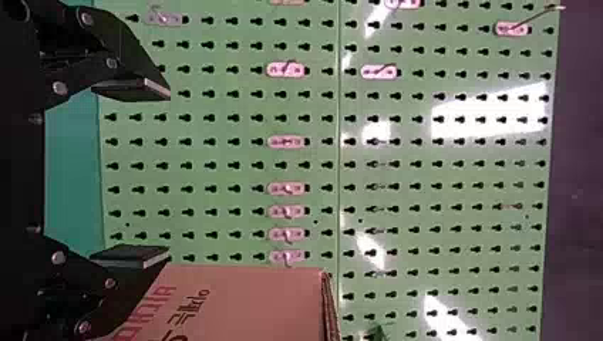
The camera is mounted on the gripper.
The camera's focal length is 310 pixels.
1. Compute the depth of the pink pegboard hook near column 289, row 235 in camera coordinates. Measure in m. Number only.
0.647
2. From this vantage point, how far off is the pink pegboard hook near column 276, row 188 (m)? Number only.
0.635
